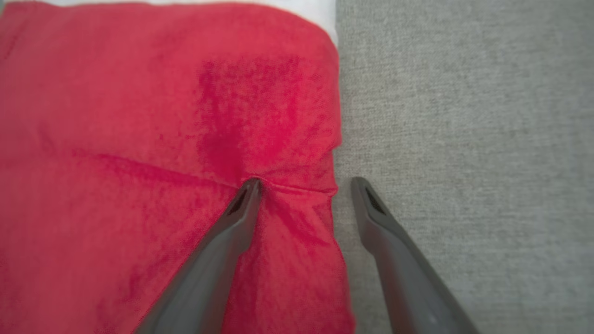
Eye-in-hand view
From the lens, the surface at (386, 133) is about 9.6 cm away.
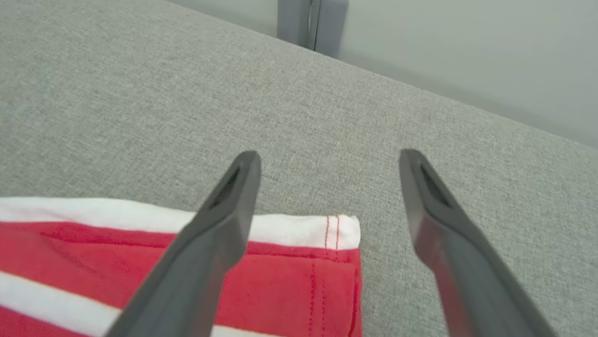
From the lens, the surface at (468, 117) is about 24.6 cm away.
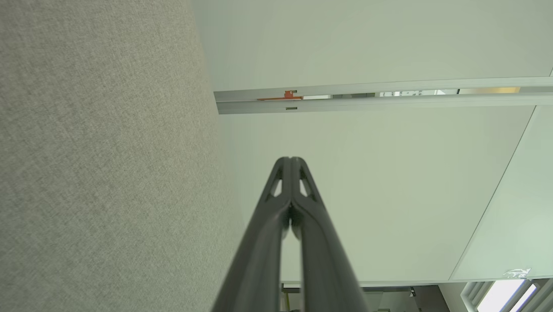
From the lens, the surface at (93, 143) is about 17.4 cm away.
